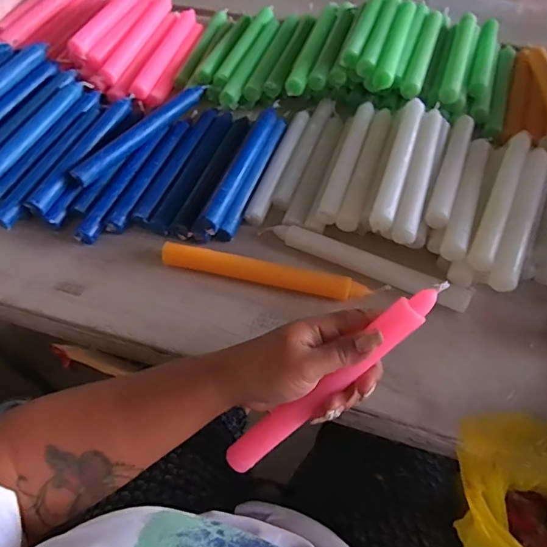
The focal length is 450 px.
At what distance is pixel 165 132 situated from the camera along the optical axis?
57.0cm

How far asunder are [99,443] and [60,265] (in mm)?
229

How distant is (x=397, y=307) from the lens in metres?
0.33

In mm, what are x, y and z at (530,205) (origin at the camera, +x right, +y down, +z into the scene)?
(249, -66, 440)

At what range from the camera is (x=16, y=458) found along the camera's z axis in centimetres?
31.4

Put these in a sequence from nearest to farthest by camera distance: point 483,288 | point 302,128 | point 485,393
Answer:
point 485,393 → point 483,288 → point 302,128

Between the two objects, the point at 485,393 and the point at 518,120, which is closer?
the point at 485,393

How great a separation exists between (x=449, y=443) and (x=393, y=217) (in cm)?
20.5

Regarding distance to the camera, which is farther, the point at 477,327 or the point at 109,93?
the point at 109,93

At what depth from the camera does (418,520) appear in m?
0.46

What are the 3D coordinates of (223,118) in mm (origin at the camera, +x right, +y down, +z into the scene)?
(-65, -200, 585)

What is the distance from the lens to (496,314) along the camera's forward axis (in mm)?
440

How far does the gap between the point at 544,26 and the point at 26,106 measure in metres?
0.77

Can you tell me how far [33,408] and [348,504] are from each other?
31.7 cm

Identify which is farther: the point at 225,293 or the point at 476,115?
the point at 476,115

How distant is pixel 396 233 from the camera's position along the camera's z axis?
43.3 cm

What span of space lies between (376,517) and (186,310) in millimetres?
282

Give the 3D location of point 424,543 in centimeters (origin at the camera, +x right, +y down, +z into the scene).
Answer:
(14.7, 26.4, 44.2)

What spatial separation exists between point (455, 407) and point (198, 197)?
12.99 inches

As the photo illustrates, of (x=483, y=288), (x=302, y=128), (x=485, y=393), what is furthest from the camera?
(x=302, y=128)

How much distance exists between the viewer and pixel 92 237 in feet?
1.59

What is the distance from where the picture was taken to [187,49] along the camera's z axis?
68.4cm

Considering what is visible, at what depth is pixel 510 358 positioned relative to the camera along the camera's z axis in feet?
1.37
